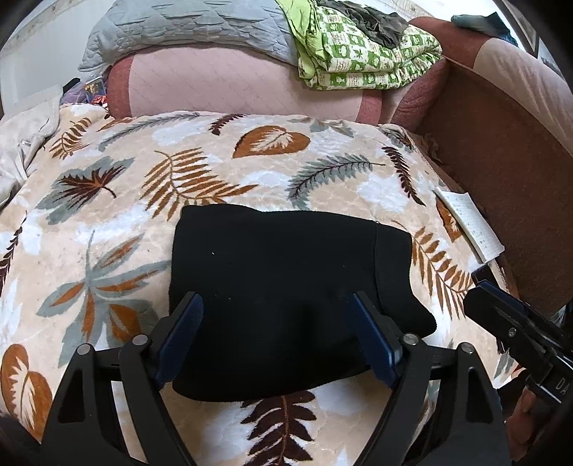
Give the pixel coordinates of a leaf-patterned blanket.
(201, 168)
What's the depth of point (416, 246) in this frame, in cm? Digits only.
26.7
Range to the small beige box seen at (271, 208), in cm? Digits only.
Not in this picture.
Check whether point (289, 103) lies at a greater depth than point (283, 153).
Yes.
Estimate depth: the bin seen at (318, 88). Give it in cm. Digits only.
Bin not found.
